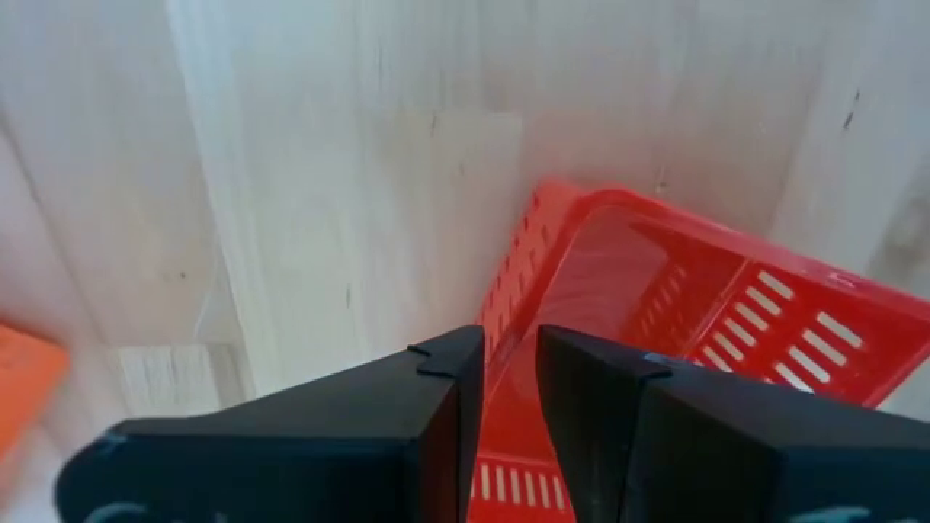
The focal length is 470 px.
Prompt: Teleop check — nudging the hand 8 cm forward, would it still be short of the red basket @ (628, 270)?
Response: no

Prompt: How far forward is the orange basket @ (34, 361), measured from the fingertips along where the gripper points?
Response: 2.6 cm

Prompt: How far left/right must the TCP travel to sit in line with the orange basket @ (34, 361)?
Response: left 14.3 cm

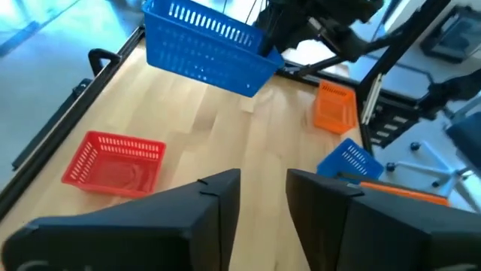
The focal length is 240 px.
Prompt: Teleop check — nudging the hand 40 cm forward, would it still be short of the blue basket @ (201, 44)?
Response: no

Prompt: How far left/right must the TCP travel to sit in line with the blue basket @ (201, 44)?
Response: left 5.8 cm

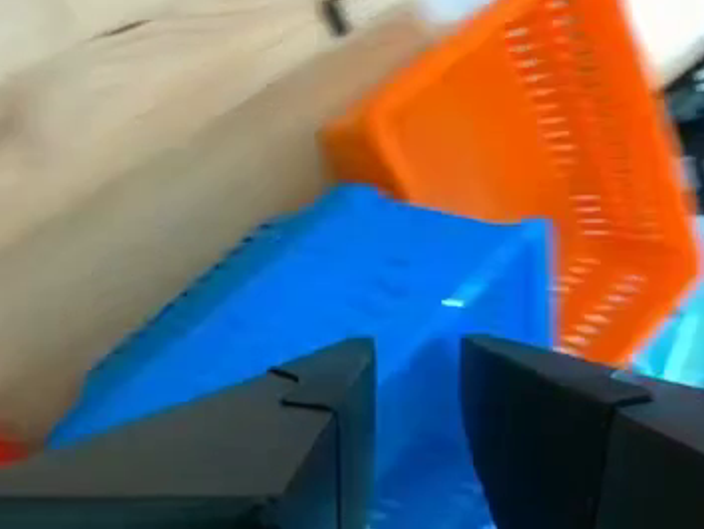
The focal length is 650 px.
Prompt: Teleop check — nudging the hand 12 cm forward, would it still be short of the orange basket @ (516, 132)?
Response: yes

Prompt: How far left/right must the TCP travel to sit in line with the orange basket @ (516, 132)?
Response: right 6.4 cm

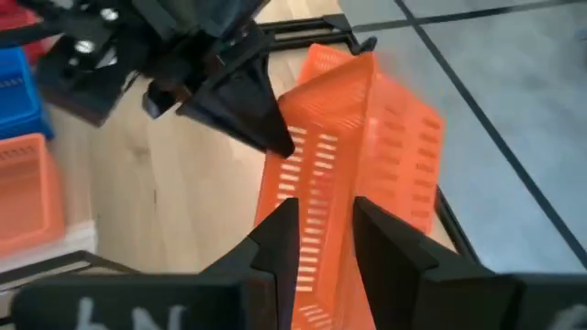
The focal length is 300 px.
Prompt: Teleop check — nudging the hand 40 cm forward, would it still be short of the orange basket @ (31, 196)?
Response: no

Prompt: How far left/right must the TCP travel to sit in line with the blue basket @ (15, 97)?
Response: left 35.2 cm

